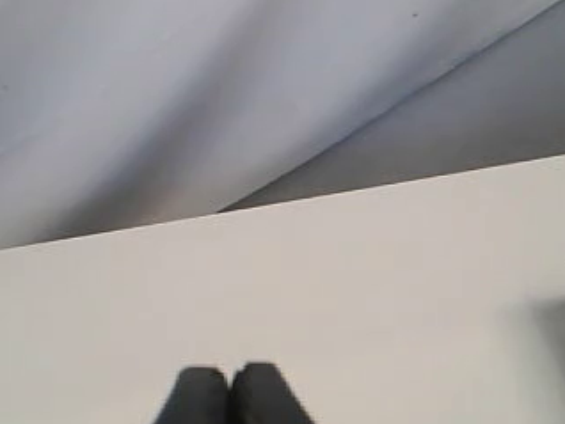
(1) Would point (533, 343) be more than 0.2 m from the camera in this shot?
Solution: Yes.
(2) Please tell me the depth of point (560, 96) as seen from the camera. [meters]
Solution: ~0.991 m.
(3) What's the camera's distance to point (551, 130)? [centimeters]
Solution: ~100.8 cm.
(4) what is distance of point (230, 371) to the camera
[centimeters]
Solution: ~48.6 cm.
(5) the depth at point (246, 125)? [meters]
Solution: ~0.959 m.
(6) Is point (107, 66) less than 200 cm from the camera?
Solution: Yes.
